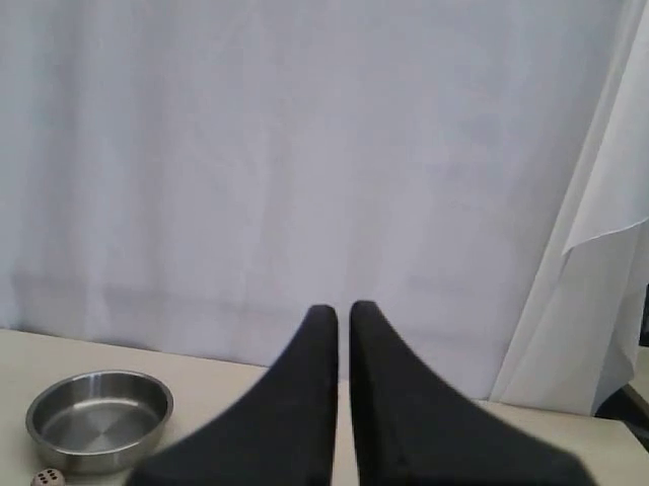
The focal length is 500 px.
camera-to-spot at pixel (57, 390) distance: 71.2 cm
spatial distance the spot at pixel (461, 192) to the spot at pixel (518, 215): 10.1 cm
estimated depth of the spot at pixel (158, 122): 80.5 cm
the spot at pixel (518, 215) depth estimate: 82.2 cm
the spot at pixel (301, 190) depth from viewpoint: 82.5 cm
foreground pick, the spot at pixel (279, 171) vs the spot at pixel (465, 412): the spot at pixel (465, 412)
